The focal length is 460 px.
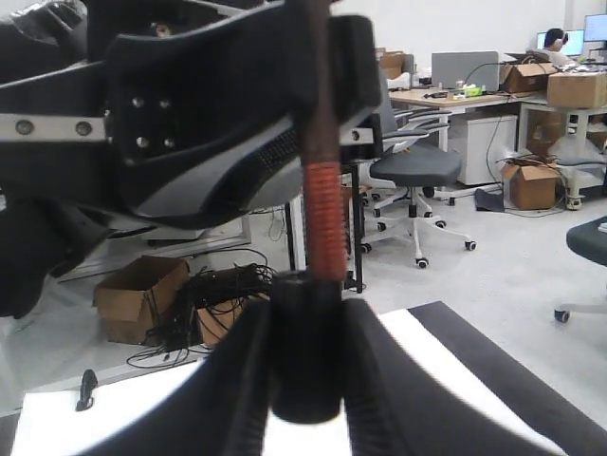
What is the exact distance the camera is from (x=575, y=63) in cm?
338.8

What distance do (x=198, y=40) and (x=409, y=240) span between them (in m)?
2.816

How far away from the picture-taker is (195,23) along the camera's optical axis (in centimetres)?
19.5

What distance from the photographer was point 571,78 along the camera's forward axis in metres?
2.959

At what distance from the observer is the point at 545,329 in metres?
1.940

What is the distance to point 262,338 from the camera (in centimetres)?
9.8

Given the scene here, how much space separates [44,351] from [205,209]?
7.610 feet

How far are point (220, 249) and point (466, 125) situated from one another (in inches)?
80.19

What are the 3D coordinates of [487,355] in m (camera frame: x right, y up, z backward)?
(0.268, -0.219, -0.689)

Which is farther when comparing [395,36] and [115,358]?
[395,36]

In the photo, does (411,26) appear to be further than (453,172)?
Yes

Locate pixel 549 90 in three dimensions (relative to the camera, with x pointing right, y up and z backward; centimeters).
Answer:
(162.6, 77.4, -310.8)

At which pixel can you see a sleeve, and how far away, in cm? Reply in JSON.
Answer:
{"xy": [305, 380], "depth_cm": 10.5}

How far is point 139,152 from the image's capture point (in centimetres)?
14.0

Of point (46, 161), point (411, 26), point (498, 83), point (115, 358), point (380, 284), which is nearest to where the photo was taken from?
point (46, 161)

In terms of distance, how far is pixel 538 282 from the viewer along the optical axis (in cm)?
229.0

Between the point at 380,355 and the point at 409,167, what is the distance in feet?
8.295

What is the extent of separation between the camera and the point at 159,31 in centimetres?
18.6
